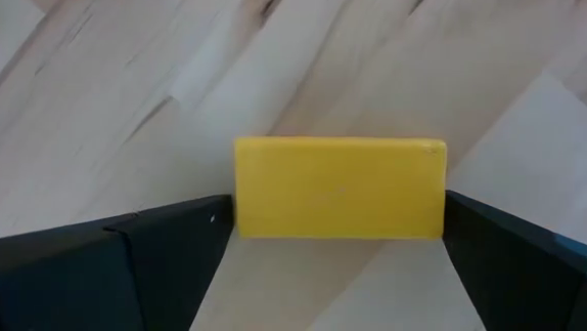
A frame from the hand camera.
I'm curious how long the yellow block is. 5.3 centimetres
In the real world, how wide is the yellow block? 2.6 centimetres
